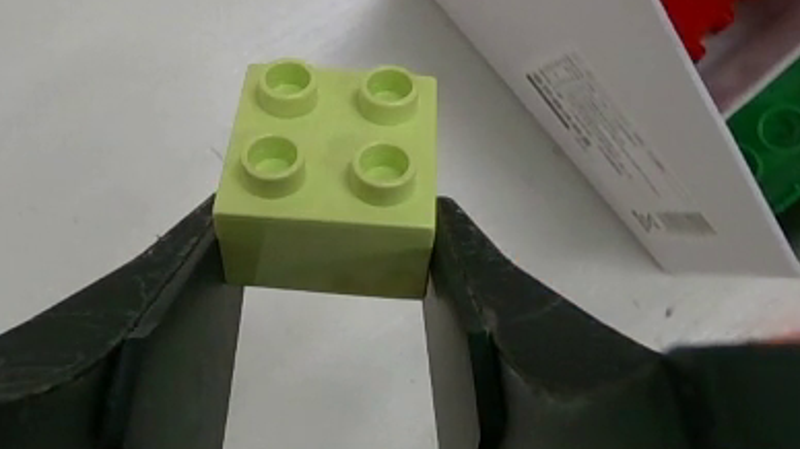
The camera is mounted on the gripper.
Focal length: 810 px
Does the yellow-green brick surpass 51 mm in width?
Nope
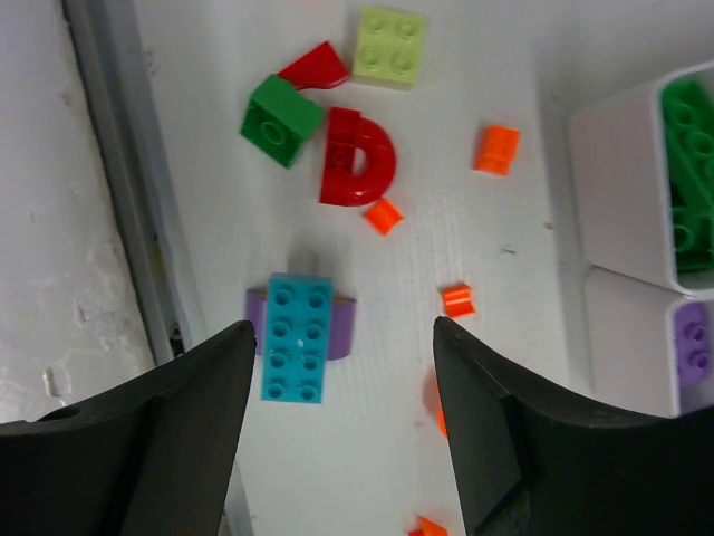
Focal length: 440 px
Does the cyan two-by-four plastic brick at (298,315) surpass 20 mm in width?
Yep
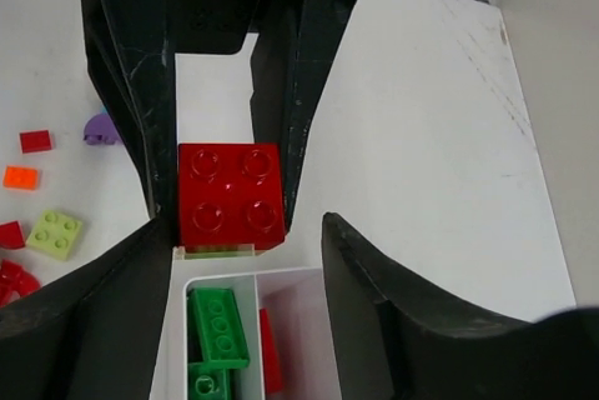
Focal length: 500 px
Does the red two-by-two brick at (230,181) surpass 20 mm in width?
Yep
